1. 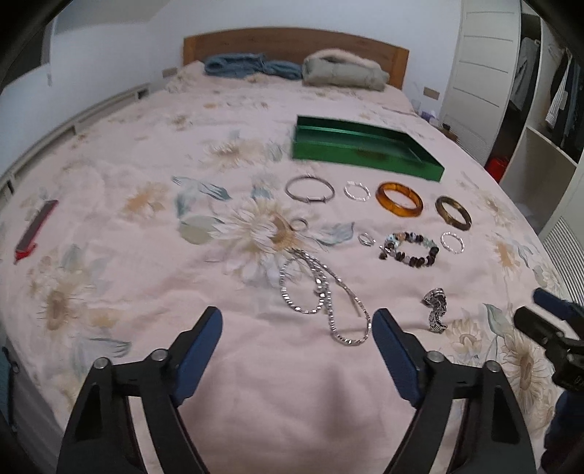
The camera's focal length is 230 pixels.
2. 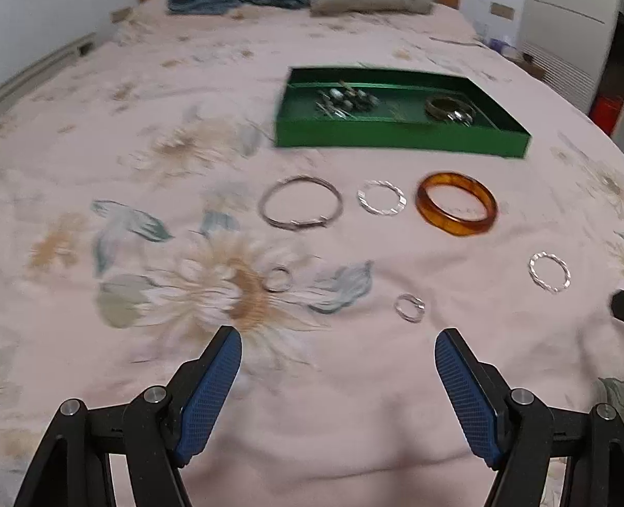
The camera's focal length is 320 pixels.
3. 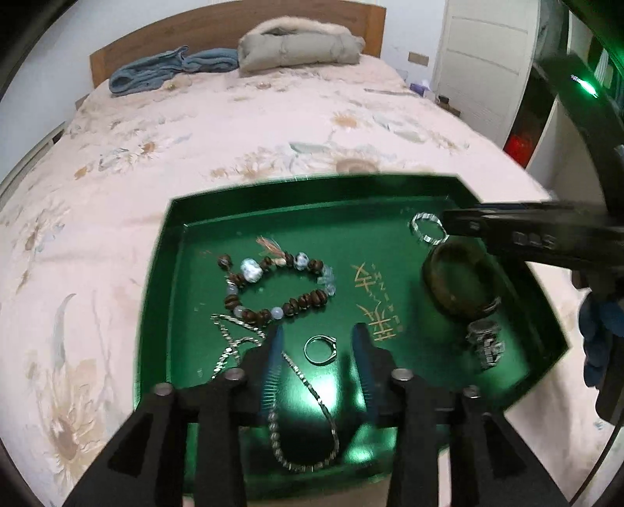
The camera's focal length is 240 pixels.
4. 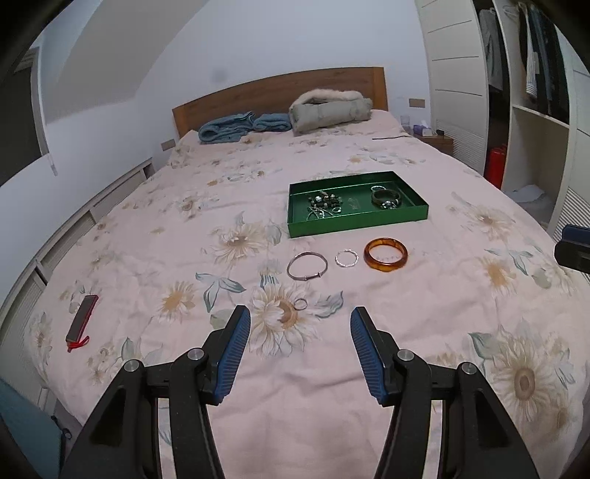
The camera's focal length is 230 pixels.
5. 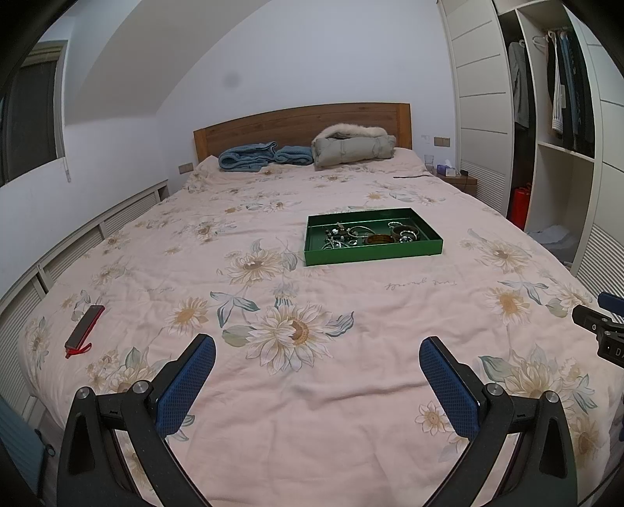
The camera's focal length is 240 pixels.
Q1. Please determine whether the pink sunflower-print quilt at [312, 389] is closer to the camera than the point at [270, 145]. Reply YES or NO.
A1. YES

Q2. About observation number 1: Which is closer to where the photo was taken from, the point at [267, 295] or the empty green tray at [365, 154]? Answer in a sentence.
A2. That would be the point at [267, 295].

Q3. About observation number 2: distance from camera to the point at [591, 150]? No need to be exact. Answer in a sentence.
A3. The point at [591, 150] sits about 35cm away.

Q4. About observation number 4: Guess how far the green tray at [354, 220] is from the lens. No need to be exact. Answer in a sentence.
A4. It's about 44cm away.

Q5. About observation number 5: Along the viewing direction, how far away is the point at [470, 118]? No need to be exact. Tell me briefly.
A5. Depth: 138cm.

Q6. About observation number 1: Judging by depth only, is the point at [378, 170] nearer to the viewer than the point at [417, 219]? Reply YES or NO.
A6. NO

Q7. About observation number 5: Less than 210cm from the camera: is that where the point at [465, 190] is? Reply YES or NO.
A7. YES

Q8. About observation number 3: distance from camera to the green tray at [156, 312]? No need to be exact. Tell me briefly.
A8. Roughly 13cm from the viewpoint.

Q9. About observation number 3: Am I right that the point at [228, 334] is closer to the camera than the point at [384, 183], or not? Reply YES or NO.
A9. YES

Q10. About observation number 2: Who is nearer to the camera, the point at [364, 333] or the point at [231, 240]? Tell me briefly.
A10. The point at [364, 333].

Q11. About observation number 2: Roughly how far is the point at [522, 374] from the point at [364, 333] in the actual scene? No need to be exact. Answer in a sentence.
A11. It's about 11cm.

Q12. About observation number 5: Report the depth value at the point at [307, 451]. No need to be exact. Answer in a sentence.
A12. It's roughly 19cm from the lens.

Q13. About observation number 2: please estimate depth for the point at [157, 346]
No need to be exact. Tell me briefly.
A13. 18cm or so.

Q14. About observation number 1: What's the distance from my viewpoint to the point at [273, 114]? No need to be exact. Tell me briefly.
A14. 57cm, roughly.

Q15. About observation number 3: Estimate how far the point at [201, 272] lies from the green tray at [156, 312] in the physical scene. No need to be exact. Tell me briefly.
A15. approx 5cm

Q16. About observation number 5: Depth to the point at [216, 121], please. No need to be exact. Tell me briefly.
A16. Looks like 169cm.

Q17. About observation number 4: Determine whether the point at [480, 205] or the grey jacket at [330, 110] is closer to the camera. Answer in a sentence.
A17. The point at [480, 205] is closest.

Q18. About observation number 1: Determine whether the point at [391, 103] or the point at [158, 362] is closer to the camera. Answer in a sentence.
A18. It looks like the point at [158, 362] is nearer.

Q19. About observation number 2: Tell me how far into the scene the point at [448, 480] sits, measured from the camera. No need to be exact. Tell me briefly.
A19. Roughly 12cm from the viewpoint.

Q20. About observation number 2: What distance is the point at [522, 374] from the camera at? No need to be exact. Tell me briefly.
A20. Somewhere near 16cm.

